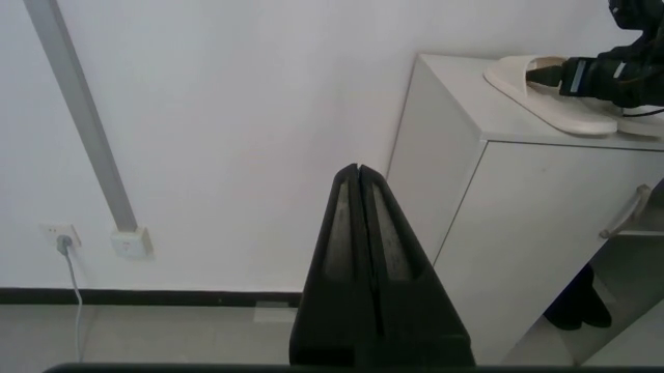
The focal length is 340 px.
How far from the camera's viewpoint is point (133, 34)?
52.4 centimetres

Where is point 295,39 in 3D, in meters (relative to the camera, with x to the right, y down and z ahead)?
(-0.057, -0.240, 0.541)

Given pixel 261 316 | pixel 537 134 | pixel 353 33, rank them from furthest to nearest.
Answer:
pixel 261 316
pixel 353 33
pixel 537 134

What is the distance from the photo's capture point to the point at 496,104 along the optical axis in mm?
404

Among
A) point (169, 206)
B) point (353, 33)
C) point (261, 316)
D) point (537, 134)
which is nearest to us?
point (537, 134)

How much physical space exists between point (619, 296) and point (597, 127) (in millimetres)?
558

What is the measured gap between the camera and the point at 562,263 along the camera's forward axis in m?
0.487

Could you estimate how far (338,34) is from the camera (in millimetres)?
540

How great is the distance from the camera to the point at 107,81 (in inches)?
22.23

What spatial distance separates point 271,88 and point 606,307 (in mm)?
832

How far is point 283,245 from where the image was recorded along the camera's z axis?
82.7cm

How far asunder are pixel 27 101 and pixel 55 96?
5.2cm

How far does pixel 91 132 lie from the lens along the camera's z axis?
0.602m

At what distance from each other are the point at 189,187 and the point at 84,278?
0.441 meters

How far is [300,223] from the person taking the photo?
0.785 metres

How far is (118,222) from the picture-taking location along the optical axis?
730 mm

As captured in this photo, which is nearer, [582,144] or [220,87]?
[582,144]

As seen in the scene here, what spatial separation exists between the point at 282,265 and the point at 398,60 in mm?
565

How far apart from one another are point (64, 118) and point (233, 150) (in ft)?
0.963

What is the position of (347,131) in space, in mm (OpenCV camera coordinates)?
(30, -112, 643)

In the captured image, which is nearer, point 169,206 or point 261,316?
point 169,206

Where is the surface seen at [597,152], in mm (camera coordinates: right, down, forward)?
(281, -40, 357)
